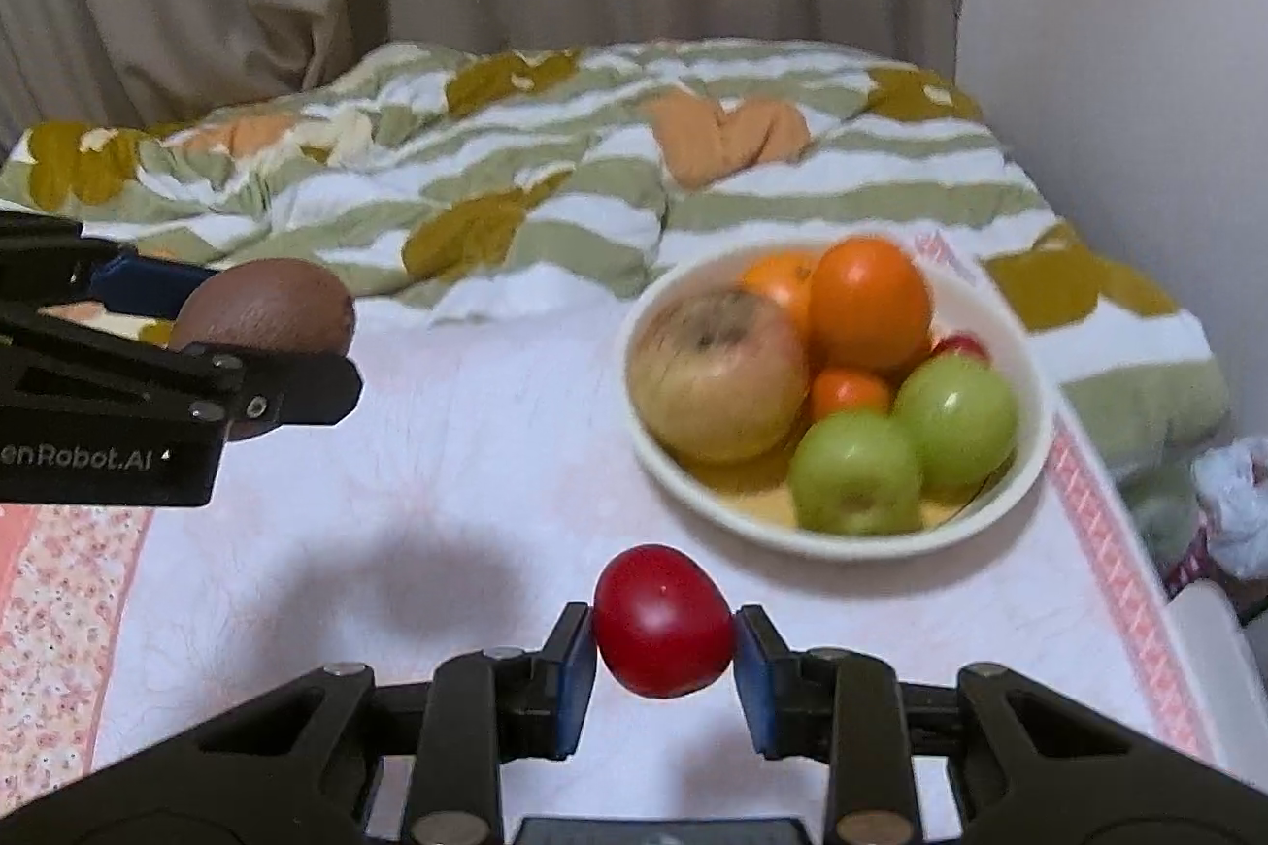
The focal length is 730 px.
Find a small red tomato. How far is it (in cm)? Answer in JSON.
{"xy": [658, 617], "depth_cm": 13.6}
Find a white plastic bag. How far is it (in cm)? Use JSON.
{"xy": [1246, 486], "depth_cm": 59.8}
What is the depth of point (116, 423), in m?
0.097
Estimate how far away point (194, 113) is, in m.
1.118
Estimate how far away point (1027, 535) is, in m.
0.289
